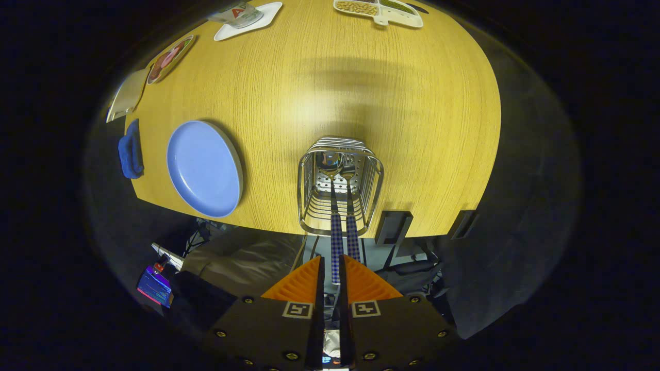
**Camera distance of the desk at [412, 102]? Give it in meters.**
around 0.193 m

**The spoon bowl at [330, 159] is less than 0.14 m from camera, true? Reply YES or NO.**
NO

